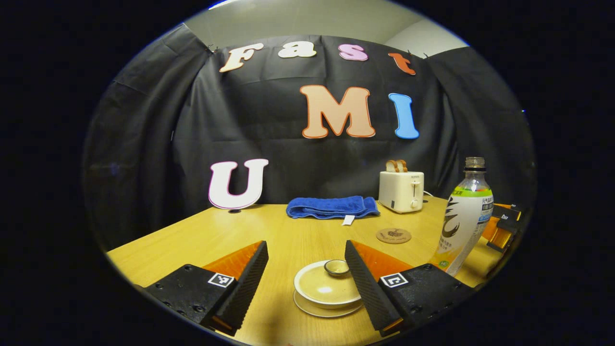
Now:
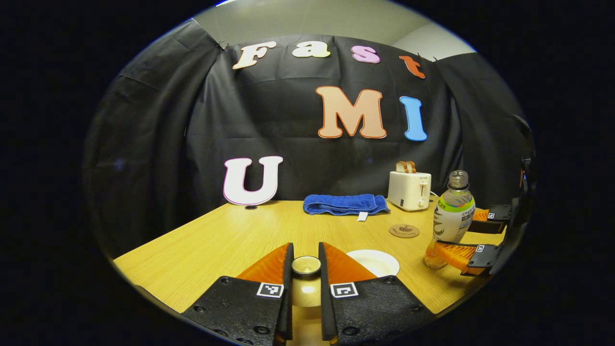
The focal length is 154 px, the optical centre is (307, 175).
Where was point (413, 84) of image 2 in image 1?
[403, 81]
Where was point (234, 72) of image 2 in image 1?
[221, 75]
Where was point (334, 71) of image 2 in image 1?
[319, 70]
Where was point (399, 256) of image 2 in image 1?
hidden
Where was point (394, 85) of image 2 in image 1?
[382, 83]
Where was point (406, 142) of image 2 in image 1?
[396, 141]
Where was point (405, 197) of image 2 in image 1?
[396, 198]
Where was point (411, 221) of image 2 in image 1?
[403, 224]
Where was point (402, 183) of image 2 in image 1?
[393, 183]
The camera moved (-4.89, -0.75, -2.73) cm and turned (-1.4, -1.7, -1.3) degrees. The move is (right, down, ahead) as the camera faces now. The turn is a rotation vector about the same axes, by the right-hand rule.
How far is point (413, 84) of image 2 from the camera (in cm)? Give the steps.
In image 1: (403, 81)
Lens distortion: too large to triangulate
Estimated depth ≈ 66.1 cm
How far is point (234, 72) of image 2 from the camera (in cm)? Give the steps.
In image 1: (221, 75)
Lens distortion: too large to triangulate
Estimated depth ≈ 72.2 cm
